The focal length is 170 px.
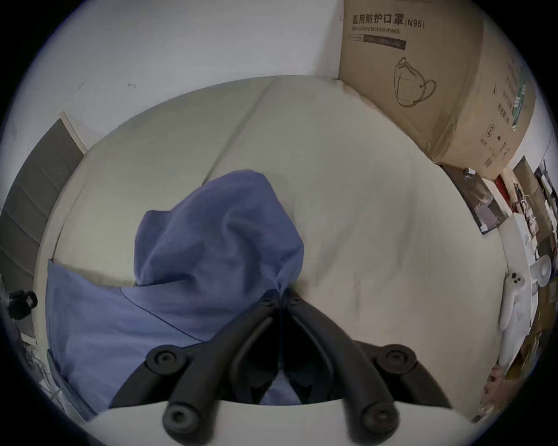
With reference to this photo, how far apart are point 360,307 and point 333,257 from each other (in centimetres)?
5.1

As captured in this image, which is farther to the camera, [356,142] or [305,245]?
[356,142]

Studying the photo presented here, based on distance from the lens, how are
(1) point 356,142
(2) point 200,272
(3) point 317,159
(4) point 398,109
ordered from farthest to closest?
(4) point 398,109 → (1) point 356,142 → (3) point 317,159 → (2) point 200,272

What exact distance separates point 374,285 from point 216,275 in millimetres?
140

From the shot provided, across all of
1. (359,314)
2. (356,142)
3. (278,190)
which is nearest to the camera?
(359,314)

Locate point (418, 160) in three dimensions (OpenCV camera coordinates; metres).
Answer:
(0.257, -0.116, 0.218)

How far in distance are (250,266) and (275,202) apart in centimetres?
6.4

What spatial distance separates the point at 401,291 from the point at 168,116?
2.057 ft

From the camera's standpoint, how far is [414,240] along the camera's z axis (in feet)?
0.472

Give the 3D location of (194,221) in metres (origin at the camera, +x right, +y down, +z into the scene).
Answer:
(-0.083, -0.001, 0.148)

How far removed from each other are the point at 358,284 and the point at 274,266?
76 millimetres

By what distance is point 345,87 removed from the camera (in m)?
0.421

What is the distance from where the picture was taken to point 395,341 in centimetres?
9.7

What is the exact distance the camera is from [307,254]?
0.142m

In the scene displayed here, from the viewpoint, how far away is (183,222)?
14.6 centimetres

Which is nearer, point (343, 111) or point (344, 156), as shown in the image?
point (344, 156)

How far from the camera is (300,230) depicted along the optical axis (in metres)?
0.153

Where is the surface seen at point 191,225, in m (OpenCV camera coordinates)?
(-0.085, 0.002, 0.146)

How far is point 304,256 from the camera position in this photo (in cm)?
14.1

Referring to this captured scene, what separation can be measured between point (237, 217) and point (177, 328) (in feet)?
0.402

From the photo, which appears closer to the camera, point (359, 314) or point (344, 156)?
point (359, 314)

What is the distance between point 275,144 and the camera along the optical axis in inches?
8.69

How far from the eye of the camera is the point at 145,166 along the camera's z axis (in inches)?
8.76
